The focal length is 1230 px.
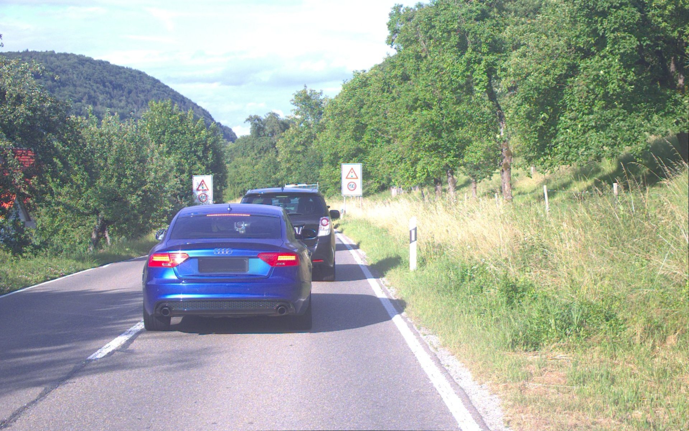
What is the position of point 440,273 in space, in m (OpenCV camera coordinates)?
(1.66, 1.05, 20.76)

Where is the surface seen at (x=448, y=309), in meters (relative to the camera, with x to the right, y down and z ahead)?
(1.26, 1.16, 14.61)

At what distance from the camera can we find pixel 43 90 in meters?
34.4

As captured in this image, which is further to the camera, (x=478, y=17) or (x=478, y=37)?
(x=478, y=37)

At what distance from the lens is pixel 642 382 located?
9596 millimetres

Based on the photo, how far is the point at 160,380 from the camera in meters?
10.1

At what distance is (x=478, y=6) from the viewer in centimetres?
3604

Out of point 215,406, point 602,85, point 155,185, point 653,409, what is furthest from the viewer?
point 155,185

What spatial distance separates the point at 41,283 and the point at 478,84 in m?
18.6

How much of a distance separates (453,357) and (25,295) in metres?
9.86

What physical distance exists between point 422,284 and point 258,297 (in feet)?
21.0

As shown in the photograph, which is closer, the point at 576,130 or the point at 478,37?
the point at 576,130

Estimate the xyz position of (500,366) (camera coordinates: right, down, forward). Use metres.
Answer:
(1.34, 1.31, 10.41)

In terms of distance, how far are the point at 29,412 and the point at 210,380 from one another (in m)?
1.86

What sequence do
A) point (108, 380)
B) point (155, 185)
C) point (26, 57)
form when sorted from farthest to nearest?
point (155, 185) → point (26, 57) → point (108, 380)

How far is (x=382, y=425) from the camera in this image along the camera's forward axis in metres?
8.12

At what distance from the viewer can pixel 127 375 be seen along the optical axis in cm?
1033

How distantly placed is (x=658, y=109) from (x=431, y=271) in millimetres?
11924

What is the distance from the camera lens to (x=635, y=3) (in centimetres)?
2875

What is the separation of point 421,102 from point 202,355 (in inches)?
1490

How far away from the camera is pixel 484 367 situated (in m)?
10.7

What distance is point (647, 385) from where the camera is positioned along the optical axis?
9.25 meters
